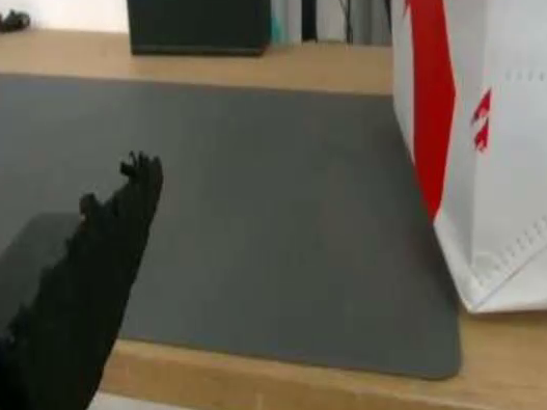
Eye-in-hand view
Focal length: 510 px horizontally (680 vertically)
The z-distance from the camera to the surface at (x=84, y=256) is 9.6 centimeters.
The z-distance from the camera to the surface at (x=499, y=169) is 22.3 centimeters.
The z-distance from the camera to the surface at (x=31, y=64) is 75.3 centimeters.
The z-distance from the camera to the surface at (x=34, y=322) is 8.3 centimeters.
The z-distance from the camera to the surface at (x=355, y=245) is 29.9 centimeters.
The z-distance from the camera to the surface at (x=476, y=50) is 21.9 centimeters.
